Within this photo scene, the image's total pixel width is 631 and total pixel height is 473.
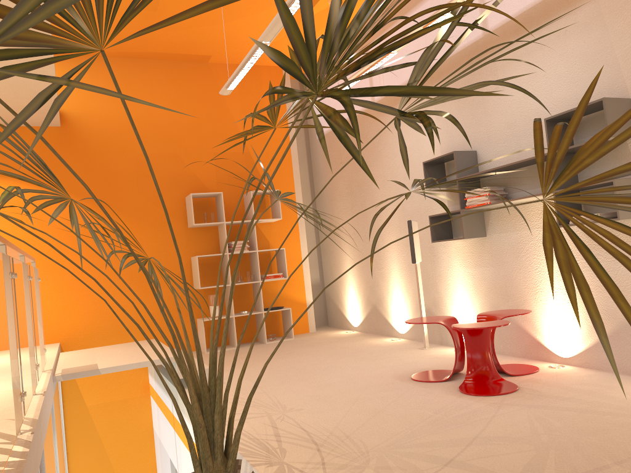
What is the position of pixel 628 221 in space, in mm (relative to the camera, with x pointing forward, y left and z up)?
(3664, -2097, 101)

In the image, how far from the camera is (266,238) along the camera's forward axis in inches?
299

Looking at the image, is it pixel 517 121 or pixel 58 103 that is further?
pixel 517 121

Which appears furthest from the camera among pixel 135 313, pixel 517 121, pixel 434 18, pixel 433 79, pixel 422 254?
pixel 135 313

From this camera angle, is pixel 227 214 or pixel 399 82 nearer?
pixel 399 82

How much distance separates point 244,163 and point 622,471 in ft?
20.0

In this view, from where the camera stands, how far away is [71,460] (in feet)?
21.0

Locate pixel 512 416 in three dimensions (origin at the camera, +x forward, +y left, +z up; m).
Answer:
(3.12, -1.12, -1.03)

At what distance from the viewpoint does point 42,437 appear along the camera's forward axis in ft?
9.67

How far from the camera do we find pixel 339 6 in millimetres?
1139

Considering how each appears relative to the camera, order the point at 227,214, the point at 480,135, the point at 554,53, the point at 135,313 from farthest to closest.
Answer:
the point at 227,214 > the point at 135,313 > the point at 480,135 > the point at 554,53

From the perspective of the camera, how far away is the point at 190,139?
7287 mm

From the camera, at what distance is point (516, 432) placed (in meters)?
2.86

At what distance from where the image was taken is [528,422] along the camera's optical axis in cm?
299

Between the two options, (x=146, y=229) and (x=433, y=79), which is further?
(x=146, y=229)

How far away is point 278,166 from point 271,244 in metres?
6.07

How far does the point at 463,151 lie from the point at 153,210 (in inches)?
159

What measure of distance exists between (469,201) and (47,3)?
13.5 feet

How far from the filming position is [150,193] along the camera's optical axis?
702cm

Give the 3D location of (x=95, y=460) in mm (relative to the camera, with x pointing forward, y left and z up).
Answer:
(6511, 2618, -2669)

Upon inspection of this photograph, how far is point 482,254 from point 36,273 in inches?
146

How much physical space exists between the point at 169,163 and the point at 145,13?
191cm

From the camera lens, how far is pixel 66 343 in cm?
649
